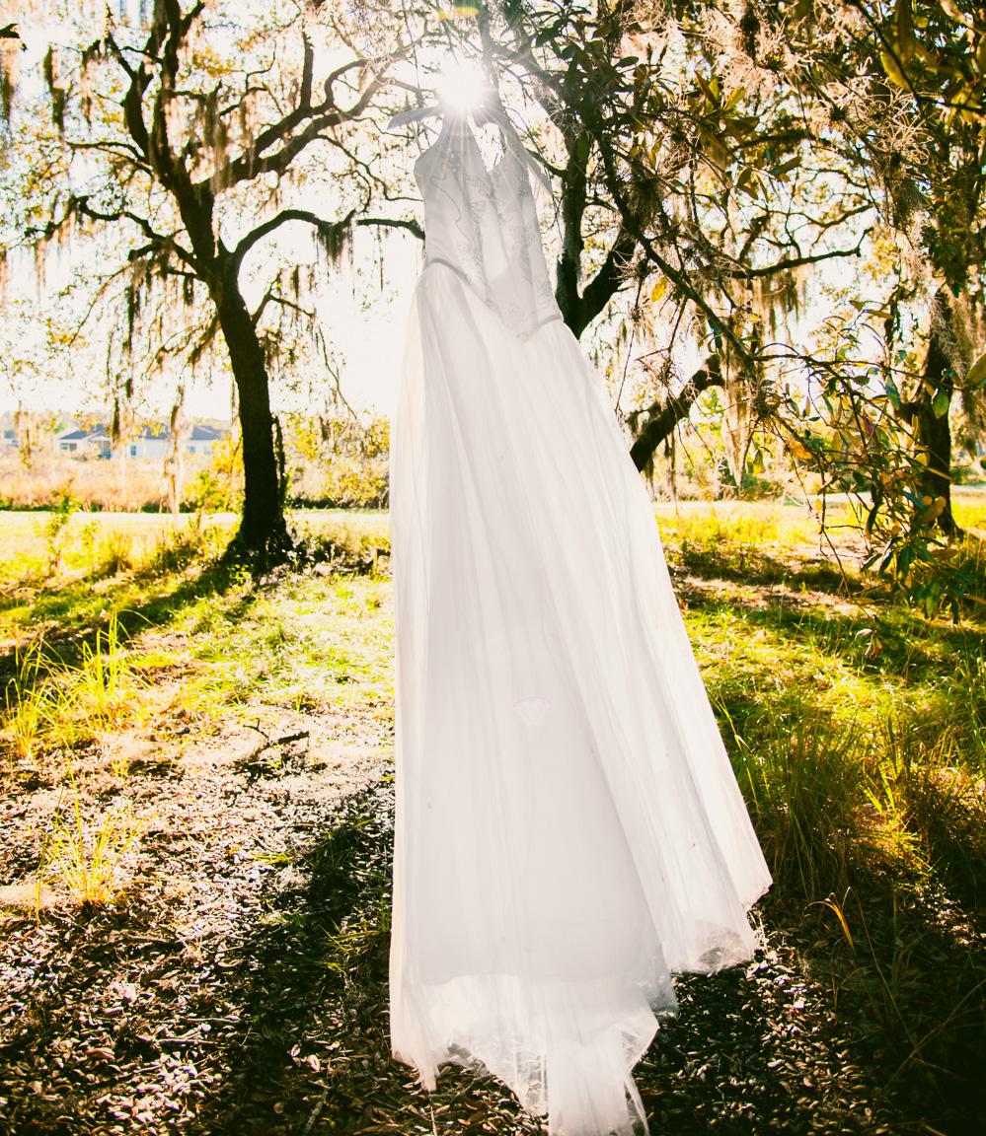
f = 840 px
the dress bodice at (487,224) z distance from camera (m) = 1.9
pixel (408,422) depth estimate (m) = 1.9
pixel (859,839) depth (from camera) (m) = 2.3
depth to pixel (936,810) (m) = 2.4
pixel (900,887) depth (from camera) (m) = 2.2
